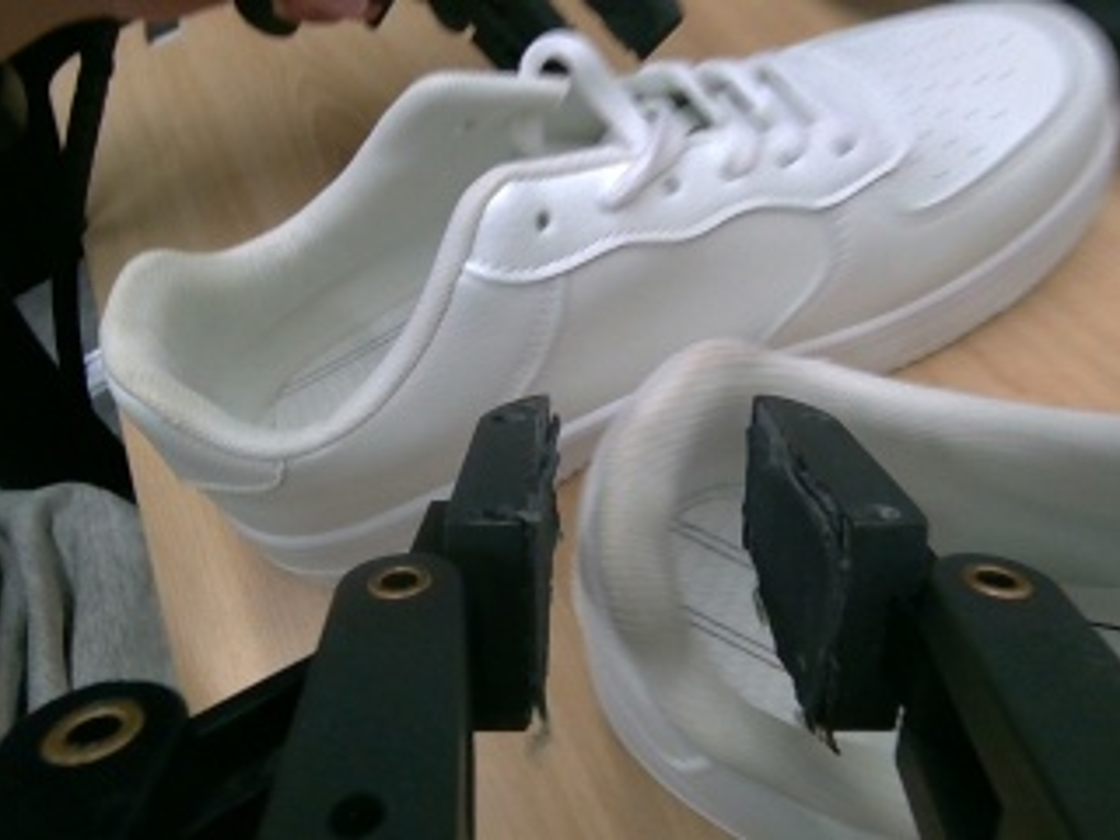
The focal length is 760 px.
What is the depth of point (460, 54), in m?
0.35
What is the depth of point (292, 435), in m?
0.17
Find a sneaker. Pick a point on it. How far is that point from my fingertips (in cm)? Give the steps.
Where the fingertips would meet: at (650, 464), depth ≈ 11.2 cm
Sneaker: at (817, 197), depth ≈ 17.7 cm
Ahead = object depth − fingertip depth = 17.7 − 11.2 = 6.5 cm
Right of the fingertips ≈ 4.4 cm
Down from the fingertips ≈ -5.8 cm
Total distance = √(ahead² + right² + down²) = √(6.5² + 4.4² + (-5.8)²) = 9.8 cm
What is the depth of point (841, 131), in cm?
18.1
